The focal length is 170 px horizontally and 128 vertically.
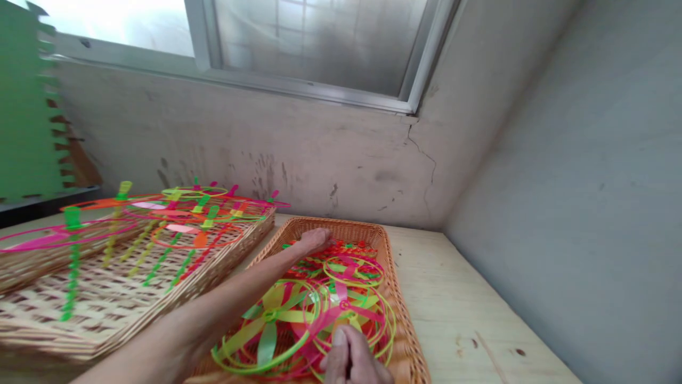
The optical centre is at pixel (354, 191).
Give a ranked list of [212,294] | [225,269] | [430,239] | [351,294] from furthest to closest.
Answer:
[430,239] → [225,269] → [351,294] → [212,294]

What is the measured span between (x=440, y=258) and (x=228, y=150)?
0.836m

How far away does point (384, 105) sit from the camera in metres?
0.531

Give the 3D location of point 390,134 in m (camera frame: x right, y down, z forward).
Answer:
(0.118, -0.247, 0.546)

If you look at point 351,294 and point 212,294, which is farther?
point 351,294

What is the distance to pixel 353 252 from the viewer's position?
46.1 cm

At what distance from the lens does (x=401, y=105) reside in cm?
54.6

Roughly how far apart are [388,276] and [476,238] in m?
0.433

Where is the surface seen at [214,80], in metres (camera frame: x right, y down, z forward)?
(-0.385, -0.407, 0.456)

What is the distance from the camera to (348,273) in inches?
13.53

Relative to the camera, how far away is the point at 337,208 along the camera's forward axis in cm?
68.9

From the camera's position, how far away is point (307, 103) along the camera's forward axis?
477mm

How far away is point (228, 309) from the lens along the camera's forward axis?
177 mm

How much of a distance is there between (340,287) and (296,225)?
0.273 meters

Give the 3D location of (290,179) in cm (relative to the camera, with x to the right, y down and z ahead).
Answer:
(-23.4, -6.1, 61.2)

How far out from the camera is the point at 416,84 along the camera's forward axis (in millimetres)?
526

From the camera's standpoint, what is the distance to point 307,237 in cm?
39.0

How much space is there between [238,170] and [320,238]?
0.453m

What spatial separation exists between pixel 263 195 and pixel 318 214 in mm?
235

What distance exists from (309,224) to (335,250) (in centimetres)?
14.3

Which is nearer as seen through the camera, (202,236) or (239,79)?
(202,236)

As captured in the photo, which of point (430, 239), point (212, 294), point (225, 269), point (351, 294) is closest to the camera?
point (212, 294)

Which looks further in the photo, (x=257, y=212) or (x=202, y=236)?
(x=257, y=212)
